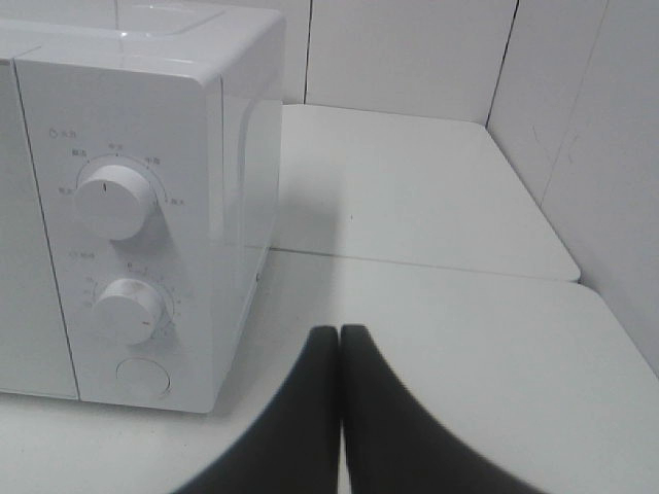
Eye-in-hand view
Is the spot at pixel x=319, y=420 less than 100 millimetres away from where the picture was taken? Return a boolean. true
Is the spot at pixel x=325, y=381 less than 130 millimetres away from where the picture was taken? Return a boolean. true
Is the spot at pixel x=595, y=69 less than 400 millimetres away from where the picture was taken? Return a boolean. false
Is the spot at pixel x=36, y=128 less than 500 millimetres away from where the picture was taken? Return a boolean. true
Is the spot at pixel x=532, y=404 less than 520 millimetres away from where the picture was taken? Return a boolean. true
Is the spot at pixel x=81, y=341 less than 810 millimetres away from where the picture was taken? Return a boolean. true
